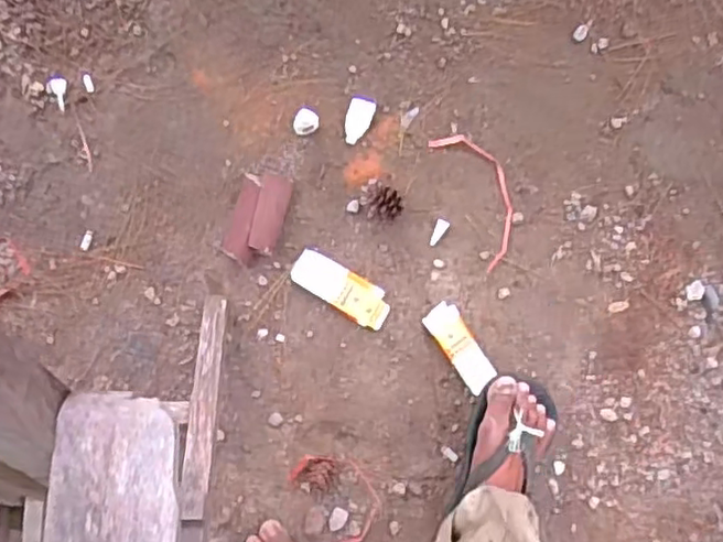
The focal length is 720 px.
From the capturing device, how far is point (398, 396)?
96.6cm

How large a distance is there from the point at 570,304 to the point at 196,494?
1.792 feet

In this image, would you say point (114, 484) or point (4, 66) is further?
point (4, 66)

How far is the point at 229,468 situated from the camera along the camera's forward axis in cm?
94.6

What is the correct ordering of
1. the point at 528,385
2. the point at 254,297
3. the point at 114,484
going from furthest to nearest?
the point at 254,297
the point at 528,385
the point at 114,484

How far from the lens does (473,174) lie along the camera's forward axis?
3.189 ft

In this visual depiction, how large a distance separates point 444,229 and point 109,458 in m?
0.677

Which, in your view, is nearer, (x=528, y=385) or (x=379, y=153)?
(x=528, y=385)

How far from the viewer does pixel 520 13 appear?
98.3 centimetres

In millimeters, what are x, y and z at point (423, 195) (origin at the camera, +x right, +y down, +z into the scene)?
(83, -101, 967)

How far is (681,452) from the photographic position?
99.8 centimetres

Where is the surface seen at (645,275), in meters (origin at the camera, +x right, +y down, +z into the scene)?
(0.389, 0.007, 0.990)

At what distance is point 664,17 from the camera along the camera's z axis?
1.002 meters

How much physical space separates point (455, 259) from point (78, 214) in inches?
19.47

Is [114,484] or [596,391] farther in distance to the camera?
[596,391]

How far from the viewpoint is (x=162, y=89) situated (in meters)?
0.941

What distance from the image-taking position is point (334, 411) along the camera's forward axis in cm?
95.7

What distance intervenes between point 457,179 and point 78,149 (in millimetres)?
496

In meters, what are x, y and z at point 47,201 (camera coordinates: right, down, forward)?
(-0.400, -0.089, 0.922)

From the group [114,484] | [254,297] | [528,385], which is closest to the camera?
[114,484]

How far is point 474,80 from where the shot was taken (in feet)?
3.199

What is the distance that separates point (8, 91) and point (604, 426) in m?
0.904

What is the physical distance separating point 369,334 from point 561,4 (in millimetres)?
522
